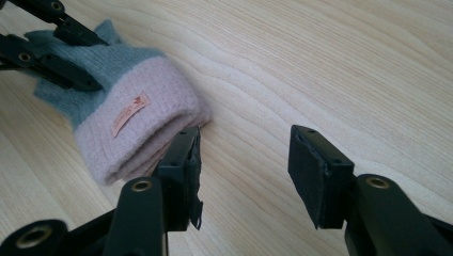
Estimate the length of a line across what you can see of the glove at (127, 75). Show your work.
True size ≈ 8.4 cm
Endpoints: (68, 117), (160, 52)
Apparent size = √((160 - 68)² + (117 - 52)²) = 113 px
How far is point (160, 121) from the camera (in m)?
0.138
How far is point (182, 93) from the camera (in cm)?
14.7
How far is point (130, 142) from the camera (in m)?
0.137
